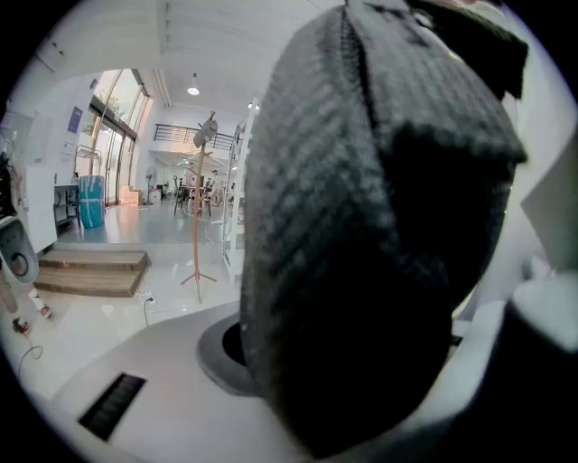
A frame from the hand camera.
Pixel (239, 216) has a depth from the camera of 132.9cm.
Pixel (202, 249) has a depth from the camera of 172.0cm.
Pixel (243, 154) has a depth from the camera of 115.4cm.
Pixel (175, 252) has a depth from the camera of 150.5cm.
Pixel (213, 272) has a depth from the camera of 157.3cm.
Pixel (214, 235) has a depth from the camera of 208.0cm.
